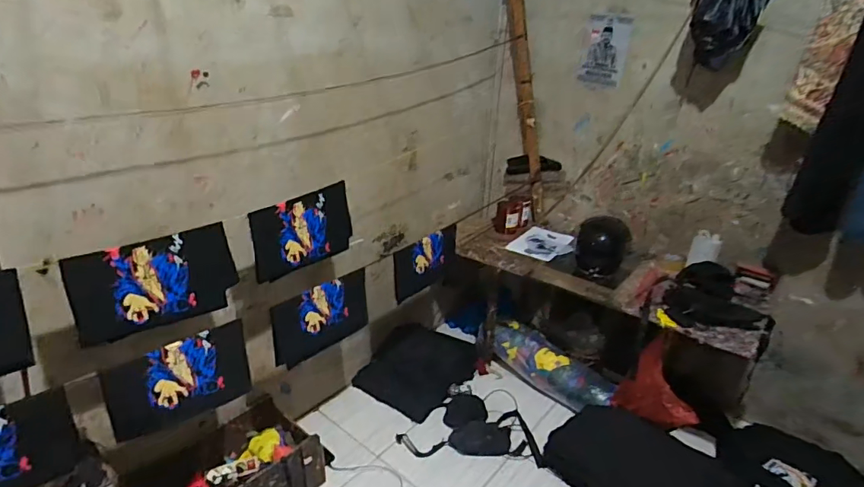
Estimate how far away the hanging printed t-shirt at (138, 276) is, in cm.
129.6
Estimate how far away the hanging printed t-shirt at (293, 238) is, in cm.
163.9
